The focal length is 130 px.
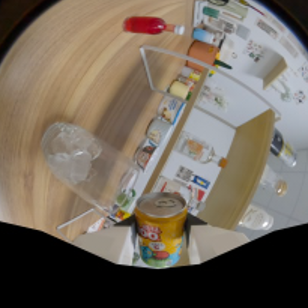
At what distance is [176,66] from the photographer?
517 mm

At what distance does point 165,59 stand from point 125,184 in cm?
44.4

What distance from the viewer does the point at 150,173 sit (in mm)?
2023

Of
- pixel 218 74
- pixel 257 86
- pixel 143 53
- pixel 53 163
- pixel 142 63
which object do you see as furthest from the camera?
pixel 218 74

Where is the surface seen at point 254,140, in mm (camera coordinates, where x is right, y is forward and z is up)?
(223, 228, 29)

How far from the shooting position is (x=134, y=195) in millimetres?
677

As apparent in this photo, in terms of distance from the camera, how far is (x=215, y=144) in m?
1.941

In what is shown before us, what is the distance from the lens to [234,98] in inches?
46.38

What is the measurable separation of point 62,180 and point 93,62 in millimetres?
171

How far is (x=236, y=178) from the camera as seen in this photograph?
249mm

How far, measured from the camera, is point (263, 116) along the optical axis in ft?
0.686

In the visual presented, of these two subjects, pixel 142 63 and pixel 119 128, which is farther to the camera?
pixel 119 128

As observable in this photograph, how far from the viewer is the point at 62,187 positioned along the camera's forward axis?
8.34 inches

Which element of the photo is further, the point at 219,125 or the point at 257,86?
the point at 219,125

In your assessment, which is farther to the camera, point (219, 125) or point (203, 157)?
point (219, 125)

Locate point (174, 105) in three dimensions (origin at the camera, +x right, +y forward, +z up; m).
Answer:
(0.095, 0.566, 0.219)

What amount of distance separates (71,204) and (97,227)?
15.54 inches

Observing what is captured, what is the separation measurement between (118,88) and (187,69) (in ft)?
1.901

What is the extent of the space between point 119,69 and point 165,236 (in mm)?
273

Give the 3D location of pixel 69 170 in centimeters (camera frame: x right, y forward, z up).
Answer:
(-8.3, 11.0, -1.7)

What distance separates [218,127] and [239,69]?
1267 mm

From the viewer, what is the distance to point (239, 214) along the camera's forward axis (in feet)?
0.569

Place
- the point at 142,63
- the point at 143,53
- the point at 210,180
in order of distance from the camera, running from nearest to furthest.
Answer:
the point at 143,53
the point at 142,63
the point at 210,180
